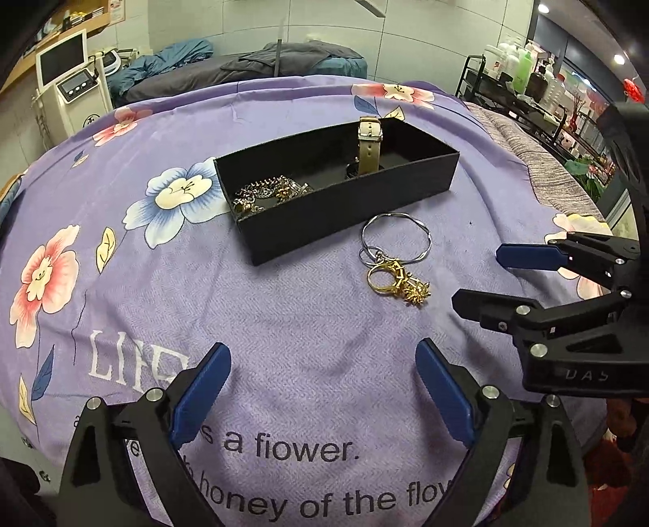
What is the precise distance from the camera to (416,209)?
192 mm

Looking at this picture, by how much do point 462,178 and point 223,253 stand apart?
23.9 cm

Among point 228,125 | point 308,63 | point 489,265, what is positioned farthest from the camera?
point 308,63

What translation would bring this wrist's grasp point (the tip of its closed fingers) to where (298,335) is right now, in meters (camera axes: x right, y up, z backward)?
(-0.014, 0.000, -0.005)

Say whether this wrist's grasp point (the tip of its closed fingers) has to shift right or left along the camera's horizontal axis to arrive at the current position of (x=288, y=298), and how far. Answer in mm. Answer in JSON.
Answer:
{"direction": "left", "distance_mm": 21}

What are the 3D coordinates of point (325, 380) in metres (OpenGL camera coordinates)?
(0.001, -0.055, -0.119)

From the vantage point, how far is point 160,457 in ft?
0.13

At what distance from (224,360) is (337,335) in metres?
0.06

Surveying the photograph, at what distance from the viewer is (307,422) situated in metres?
0.11

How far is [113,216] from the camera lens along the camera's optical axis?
19.4cm

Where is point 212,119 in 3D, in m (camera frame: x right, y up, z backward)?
(-0.187, 0.258, -0.327)

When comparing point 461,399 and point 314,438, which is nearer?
point 461,399

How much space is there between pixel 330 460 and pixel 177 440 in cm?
7.3

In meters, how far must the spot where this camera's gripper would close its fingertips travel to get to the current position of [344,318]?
0.02

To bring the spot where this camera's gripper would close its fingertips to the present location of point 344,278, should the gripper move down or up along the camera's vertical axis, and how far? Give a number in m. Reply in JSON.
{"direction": "up", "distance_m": 0.032}

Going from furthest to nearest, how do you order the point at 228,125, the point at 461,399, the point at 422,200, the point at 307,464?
the point at 228,125, the point at 422,200, the point at 307,464, the point at 461,399

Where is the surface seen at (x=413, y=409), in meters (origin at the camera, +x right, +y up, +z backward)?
(0.046, -0.070, -0.108)

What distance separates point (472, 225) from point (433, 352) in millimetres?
137

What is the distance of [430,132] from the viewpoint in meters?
0.28

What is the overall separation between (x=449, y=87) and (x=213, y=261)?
144.2cm

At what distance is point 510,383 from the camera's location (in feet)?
0.35

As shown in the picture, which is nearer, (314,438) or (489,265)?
(314,438)

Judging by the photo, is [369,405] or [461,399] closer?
[461,399]

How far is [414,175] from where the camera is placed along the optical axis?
0.17m

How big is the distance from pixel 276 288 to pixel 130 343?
0.11 meters

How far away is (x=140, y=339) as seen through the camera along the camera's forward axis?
11.9cm

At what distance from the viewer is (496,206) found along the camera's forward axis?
0.19 meters
